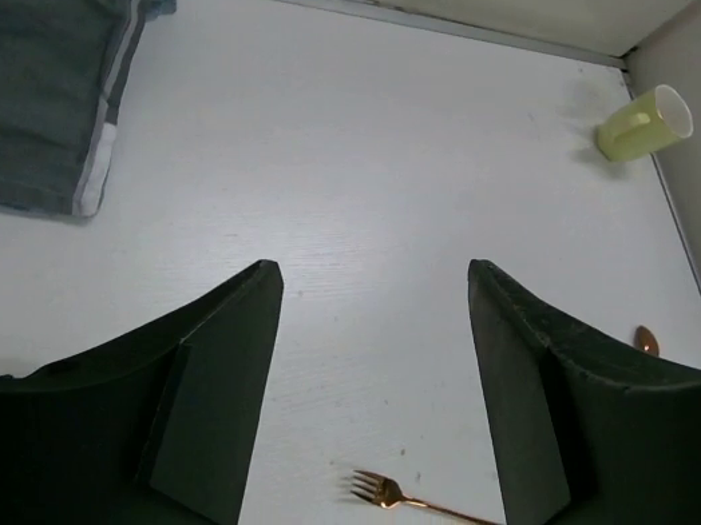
[request] Is the gripper going to be short of the cloth at x=54, y=14 even after moving 46 cm in the direction it points? Answer in JSON.
[reply] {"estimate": false}
[request] what's the forward distance to the fork at x=380, y=490 from the fingertips along the approach axis
In centimetres, please. Answer in JSON.
[reply] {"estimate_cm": 1.6}
[request] The cloth at x=54, y=14 on the left side of the tool? Answer in JSON.
[reply] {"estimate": true}
